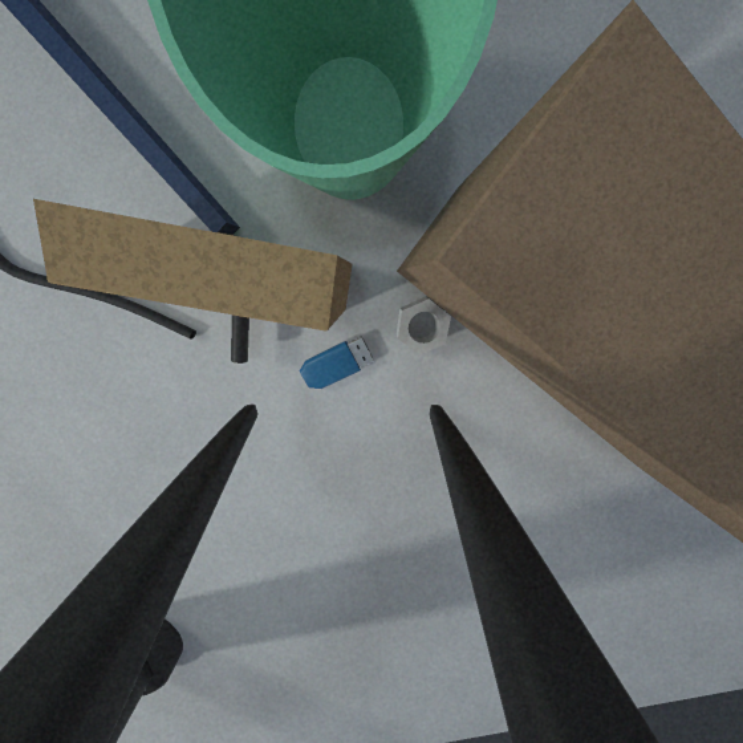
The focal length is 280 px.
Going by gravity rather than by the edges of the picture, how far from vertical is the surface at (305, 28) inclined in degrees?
approx. 9°
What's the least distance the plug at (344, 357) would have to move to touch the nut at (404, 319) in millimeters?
approx. 18 mm
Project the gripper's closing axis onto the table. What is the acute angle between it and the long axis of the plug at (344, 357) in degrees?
approx. 27°
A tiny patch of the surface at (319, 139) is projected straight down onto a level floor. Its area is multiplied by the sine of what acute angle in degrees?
approx. 90°
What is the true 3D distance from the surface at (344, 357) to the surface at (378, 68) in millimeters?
approx. 131 mm
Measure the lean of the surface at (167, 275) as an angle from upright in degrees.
approx. 90°
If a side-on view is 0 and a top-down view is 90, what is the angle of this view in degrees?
approx. 72°
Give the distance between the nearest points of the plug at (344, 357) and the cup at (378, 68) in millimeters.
approx. 67 mm
